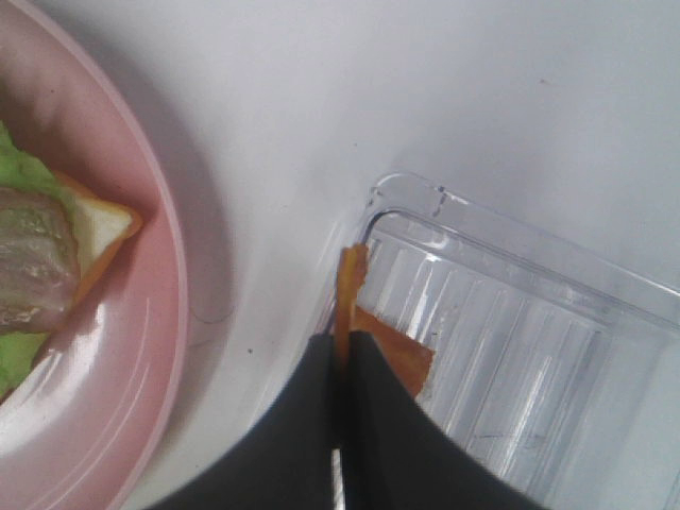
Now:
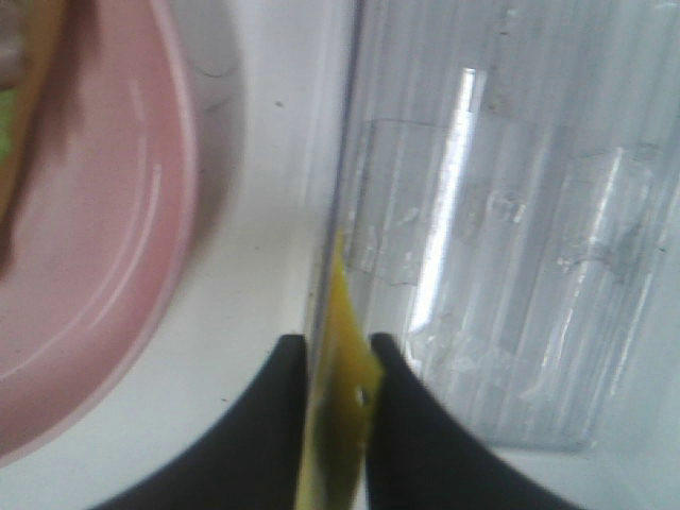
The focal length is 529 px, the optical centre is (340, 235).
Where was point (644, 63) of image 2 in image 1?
[535, 370]
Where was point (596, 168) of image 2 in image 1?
[493, 446]
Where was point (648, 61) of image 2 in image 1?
[539, 369]
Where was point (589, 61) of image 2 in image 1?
[493, 361]
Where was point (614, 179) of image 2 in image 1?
[507, 457]
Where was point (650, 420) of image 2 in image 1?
out of view
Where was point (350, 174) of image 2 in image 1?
hidden
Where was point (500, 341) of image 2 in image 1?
out of view
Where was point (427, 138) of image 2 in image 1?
hidden
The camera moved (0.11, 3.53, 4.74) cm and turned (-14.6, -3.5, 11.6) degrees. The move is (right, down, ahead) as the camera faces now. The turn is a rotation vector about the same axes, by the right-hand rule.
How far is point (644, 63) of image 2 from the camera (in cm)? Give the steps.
In image 1: (535, 370)
Lens distortion: small
With the camera's turn undone = (535, 370) rotated by (14.6, 3.5, -11.6) degrees = (578, 190)
Shift in y = 190 − 63 = 127 px
Pixels from centre = 190 − 235 = -45 px
Depth = (focal length × move down − pixels from centre × move ahead) ÷ shift = (529 × 3.53 − (-45) × 4.74) ÷ 127 = (1867.37 − (-213.3)) ÷ 127 = 2080.67 ÷ 127 = 16.4 cm
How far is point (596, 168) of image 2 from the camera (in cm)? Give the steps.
In image 1: (493, 446)
Lens distortion: small
With the camera's turn undone = (493, 446) rotated by (14.6, 3.5, -11.6) degrees = (544, 269)
Shift in y = 269 − 168 = 101 px
Pixels from centre = 269 − 235 = 34 px
Depth = (focal length × move down − pixels from centre × move ahead) ÷ shift = (529 × 3.53 − 34 × 4.74) ÷ 101 = (1867.37 − 161.16) ÷ 101 = 1706.21 ÷ 101 = 16.9 cm
